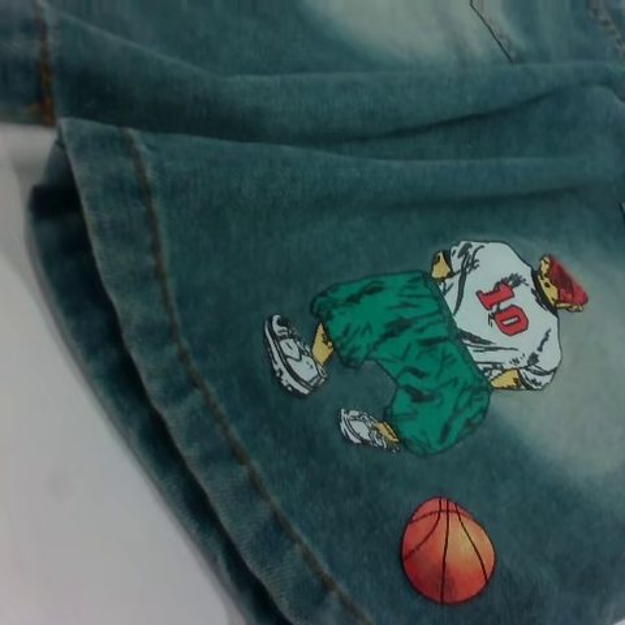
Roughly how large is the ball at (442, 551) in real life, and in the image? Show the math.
True span ≈ 2.7 cm
Edges: (410, 520), (481, 590)
Span in pixels = sqrt((481 - 410)^2 + (590 - 520)^2) = 100 px
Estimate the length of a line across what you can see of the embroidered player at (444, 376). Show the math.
True span ≈ 5.6 cm
Edges: (409, 272), (464, 434)
Span in pixels = sqrt((464 - 409)^2 + (434 - 272)^2) = 171 px
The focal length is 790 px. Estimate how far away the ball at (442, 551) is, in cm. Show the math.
Distance = focal length * true span / span in pixels = 790 * 2.7 / 100 = 21.3 cm
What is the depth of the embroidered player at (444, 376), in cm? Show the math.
Distance = focal length * true span / span in pixels = 790 * 5.6 / 171 = 25.9 cm
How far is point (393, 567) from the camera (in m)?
0.203
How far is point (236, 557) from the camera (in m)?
0.182
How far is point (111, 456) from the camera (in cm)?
17.7
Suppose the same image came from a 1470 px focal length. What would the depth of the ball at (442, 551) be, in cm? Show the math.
Distance = focal length * true span / span in pixels = 1470 * 2.7 / 100 = 39.7 cm
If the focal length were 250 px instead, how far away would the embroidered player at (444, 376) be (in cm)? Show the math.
Distance = focal length * true span / span in pixels = 250 * 5.6 / 171 = 8.2 cm
